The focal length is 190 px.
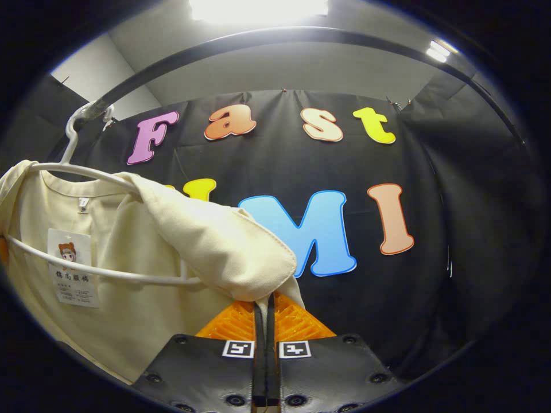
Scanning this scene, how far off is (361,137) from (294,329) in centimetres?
83.2

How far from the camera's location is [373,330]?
445 mm

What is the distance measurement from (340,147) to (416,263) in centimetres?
60.6

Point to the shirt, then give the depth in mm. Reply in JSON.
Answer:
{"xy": [218, 253], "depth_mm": 117}

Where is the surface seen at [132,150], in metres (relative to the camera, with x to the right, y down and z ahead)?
(-0.717, -0.330, 0.679)

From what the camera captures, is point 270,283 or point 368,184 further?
point 368,184

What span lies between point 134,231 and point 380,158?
0.816 m

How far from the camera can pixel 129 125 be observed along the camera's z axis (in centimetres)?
73.8

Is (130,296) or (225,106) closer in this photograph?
(130,296)

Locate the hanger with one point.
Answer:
[86,172]

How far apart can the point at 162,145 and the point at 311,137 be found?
0.665m

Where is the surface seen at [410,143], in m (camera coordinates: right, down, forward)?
(0.680, -0.360, 0.688)

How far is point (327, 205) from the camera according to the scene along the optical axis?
0.573 metres

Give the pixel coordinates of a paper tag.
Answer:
(76,291)

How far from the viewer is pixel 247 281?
4.35 inches

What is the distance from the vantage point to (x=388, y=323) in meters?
0.451

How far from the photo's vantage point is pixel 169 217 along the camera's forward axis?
118 mm

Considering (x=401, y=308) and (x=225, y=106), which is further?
(x=225, y=106)

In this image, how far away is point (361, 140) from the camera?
2.256 feet

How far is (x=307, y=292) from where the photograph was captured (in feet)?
1.623
